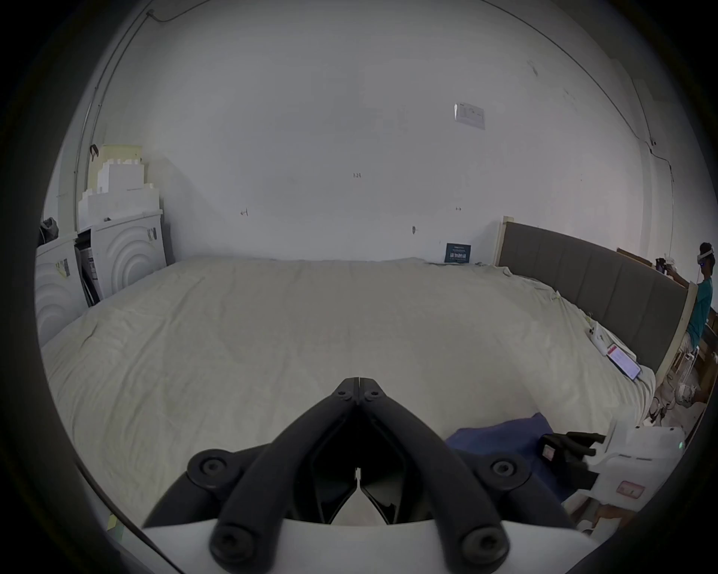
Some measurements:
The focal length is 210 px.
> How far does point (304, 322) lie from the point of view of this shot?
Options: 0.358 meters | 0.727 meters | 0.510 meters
0.510 meters
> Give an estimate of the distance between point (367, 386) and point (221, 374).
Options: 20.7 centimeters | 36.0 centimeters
36.0 centimeters
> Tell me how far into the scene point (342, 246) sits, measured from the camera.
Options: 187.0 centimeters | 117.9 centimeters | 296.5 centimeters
117.9 centimeters
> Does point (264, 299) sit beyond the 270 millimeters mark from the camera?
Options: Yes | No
Yes
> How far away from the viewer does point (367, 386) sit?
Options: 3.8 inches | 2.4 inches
3.8 inches
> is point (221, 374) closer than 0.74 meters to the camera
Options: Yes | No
Yes
